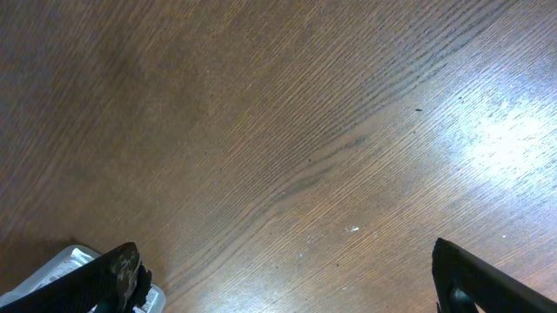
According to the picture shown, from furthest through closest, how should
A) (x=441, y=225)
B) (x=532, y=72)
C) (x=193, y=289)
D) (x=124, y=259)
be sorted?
(x=193, y=289) > (x=441, y=225) > (x=532, y=72) > (x=124, y=259)

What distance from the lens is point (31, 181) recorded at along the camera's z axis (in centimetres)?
25.8

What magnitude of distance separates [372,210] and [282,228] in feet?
0.27

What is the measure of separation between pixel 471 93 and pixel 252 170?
17.9cm

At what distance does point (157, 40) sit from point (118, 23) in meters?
0.03

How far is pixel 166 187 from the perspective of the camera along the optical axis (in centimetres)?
25.2

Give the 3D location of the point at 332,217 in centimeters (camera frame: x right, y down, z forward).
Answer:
(5.1, 5.6, 25.4)

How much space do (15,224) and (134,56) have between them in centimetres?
21.8

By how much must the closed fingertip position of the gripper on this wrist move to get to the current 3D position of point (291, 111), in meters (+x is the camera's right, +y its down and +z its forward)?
(0.012, -0.069, 0.127)

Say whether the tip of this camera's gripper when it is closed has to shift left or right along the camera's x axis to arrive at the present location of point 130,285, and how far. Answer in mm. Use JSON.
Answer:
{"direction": "left", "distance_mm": 45}

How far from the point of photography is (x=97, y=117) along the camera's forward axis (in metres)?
0.23

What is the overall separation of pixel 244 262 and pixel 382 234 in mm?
134

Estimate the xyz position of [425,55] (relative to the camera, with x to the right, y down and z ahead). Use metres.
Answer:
(0.107, -0.072, 0.202)

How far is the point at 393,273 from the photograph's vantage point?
0.27 metres

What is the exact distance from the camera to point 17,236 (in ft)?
0.93

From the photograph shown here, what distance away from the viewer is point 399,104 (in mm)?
216

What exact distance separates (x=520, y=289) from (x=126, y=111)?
252 millimetres

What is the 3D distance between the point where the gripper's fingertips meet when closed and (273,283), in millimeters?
213

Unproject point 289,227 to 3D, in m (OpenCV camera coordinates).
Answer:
(0.012, 0.066, 0.261)

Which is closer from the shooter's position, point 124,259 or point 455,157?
point 124,259

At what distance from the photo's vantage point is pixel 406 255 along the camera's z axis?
0.27 m

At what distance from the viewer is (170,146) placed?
0.782 ft

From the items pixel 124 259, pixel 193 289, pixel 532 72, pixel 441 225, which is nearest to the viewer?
pixel 124 259

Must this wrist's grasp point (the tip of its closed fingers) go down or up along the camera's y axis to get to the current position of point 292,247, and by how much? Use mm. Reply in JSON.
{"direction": "down", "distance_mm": 53}

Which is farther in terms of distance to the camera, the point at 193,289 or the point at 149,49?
the point at 193,289

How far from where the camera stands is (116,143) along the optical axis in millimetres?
240

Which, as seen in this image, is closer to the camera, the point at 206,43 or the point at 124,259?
the point at 124,259
